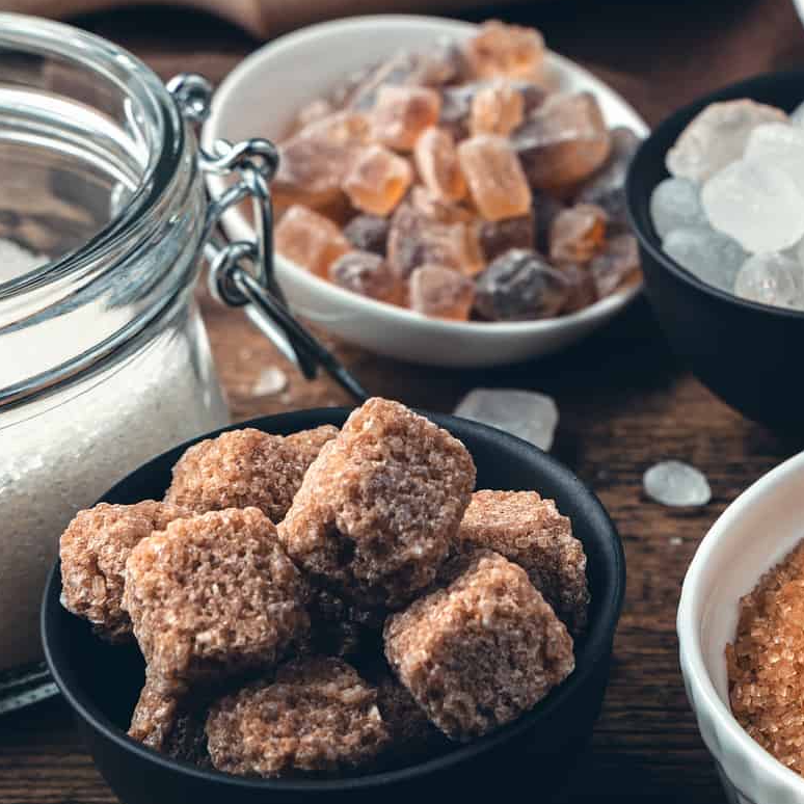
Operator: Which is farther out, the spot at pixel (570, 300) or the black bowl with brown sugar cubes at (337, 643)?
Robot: the spot at pixel (570, 300)
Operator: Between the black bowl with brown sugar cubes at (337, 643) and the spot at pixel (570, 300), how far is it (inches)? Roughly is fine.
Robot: around 5 in
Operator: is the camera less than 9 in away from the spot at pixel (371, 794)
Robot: no
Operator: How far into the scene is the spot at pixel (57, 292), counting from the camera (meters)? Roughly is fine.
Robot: around 0.43 m
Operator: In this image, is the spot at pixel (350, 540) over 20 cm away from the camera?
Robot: yes
